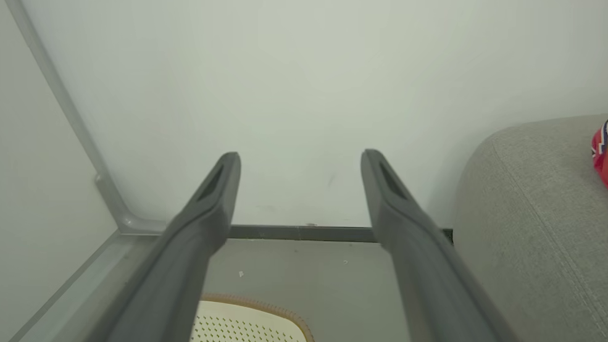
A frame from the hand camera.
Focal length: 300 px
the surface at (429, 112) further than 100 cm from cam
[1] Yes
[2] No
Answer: [2]
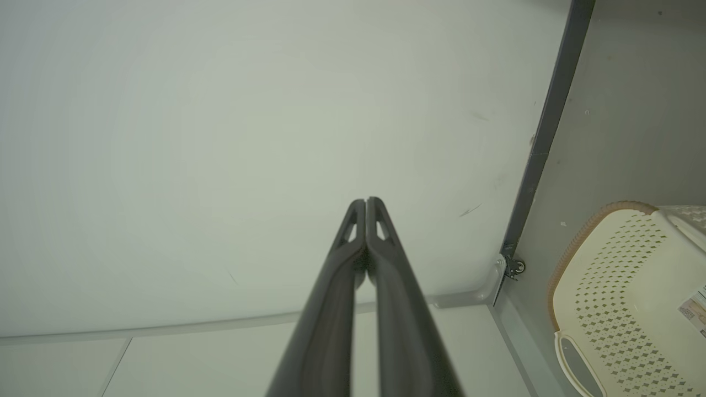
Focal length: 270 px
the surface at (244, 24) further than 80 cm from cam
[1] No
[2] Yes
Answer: [1]
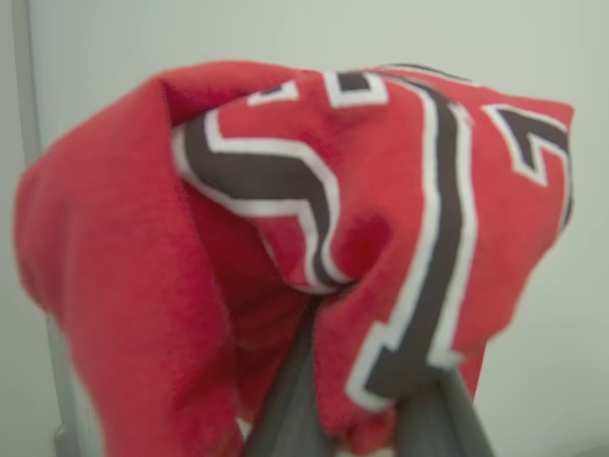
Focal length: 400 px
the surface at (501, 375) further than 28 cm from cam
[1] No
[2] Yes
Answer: [2]
